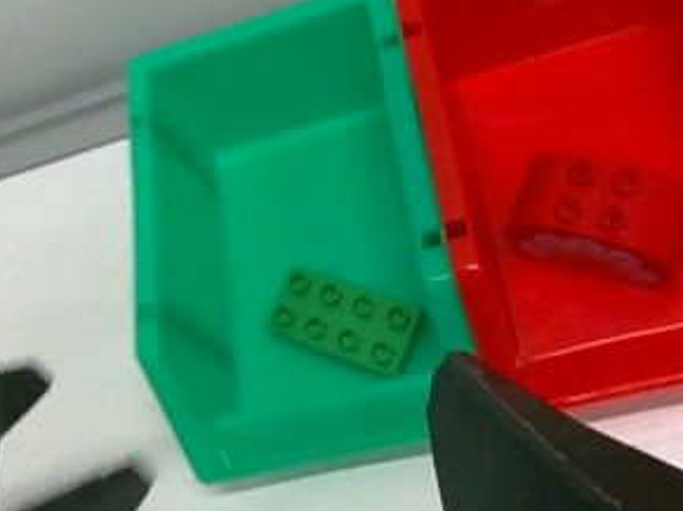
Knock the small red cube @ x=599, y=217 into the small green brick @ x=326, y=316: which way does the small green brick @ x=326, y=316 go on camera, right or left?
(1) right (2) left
2
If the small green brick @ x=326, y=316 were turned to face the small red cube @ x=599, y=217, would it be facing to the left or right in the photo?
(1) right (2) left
1
